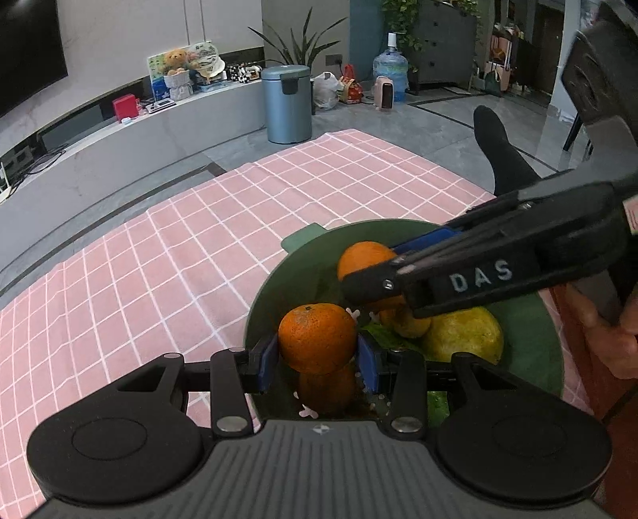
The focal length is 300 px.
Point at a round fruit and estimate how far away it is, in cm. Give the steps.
Location: (318, 335)
Edge pixels: (278, 338), (356, 338)
Size in pixels = 356 - 278 = 78 px
Actual size ≈ 3.7 cm
Depth = focal length * actual size / size in pixels = 300 * 3.7 / 78 = 14.2 cm
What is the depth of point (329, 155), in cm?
44.4
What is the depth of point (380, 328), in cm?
19.7
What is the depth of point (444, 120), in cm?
174.8
